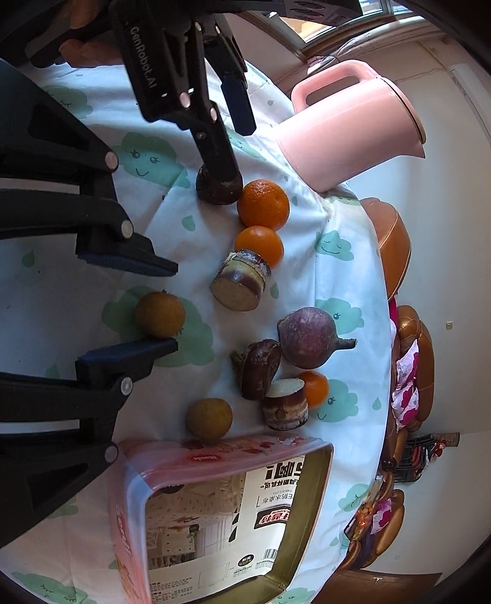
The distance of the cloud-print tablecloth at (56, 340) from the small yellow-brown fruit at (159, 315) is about 5.5 centimeters.
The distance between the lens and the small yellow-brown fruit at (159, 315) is 10.8 centimeters.
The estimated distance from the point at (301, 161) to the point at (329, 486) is 40.7 centimeters.
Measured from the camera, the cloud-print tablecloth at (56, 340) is 8.7 centimeters away.
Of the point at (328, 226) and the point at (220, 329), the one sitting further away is the point at (328, 226).
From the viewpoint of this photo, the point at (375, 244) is 28.8 centimeters away.
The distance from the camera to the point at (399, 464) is 206.5 centimeters.
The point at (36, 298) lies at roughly 8.3 centimeters from the camera.
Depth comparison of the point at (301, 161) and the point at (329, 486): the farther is the point at (301, 161).
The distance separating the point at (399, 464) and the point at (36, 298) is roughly 396.6 centimeters.
